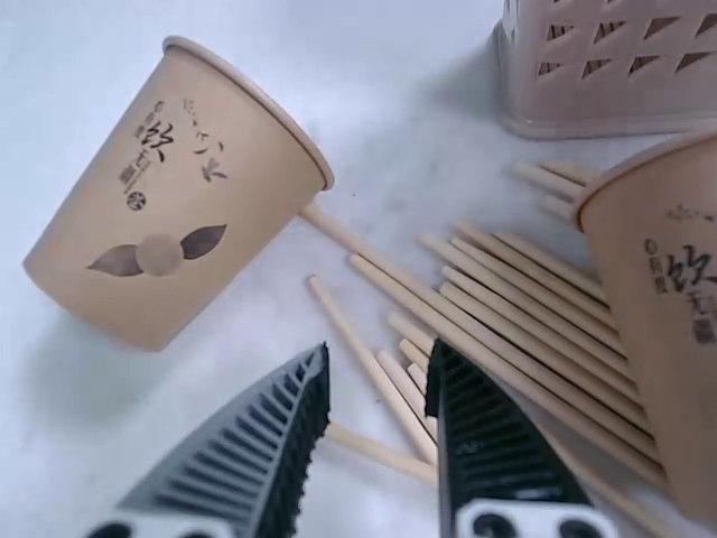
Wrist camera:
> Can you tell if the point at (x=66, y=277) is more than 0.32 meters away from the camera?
no
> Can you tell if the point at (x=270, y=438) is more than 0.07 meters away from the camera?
yes
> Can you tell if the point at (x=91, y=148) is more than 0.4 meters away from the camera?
no
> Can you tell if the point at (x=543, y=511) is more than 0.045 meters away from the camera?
yes
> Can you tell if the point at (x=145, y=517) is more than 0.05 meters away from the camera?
yes
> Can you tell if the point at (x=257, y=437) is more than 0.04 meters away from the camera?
yes
